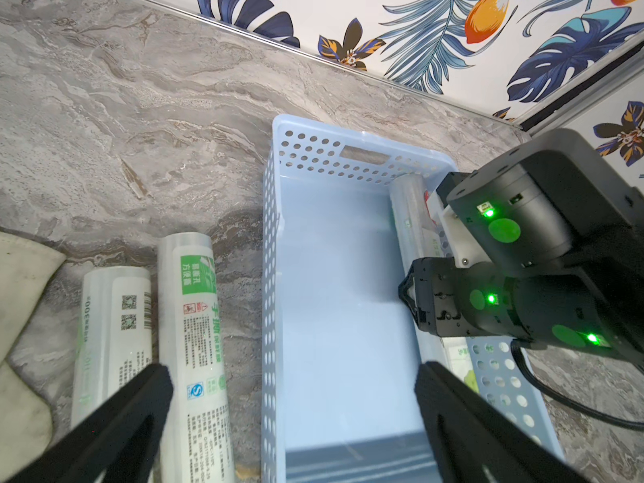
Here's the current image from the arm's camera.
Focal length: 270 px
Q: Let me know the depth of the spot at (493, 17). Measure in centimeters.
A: The camera is 51.3 cm from the spot at (493, 17).
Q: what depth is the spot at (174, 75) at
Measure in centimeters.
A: 33.8 cm from the camera.
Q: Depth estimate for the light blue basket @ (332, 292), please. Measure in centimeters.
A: 31.6 cm.
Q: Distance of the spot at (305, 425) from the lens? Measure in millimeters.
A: It's about 255 mm away.
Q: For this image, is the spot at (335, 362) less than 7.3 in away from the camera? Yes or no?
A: No.
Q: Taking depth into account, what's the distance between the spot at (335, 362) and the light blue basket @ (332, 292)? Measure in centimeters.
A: Somewhere around 6.9 cm.
